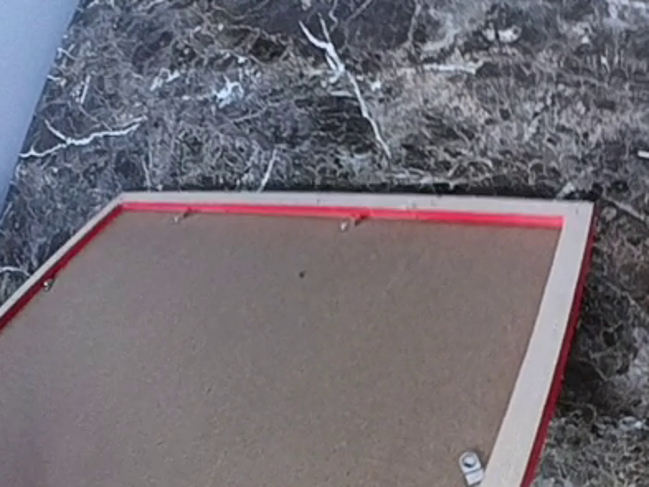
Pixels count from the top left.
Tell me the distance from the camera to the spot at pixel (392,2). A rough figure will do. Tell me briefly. 44 cm from the camera.
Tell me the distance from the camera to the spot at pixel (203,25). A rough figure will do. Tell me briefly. 56 cm from the camera.
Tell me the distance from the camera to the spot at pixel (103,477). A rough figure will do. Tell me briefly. 26 cm from the camera.
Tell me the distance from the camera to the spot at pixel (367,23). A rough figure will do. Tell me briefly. 45 cm from the camera.
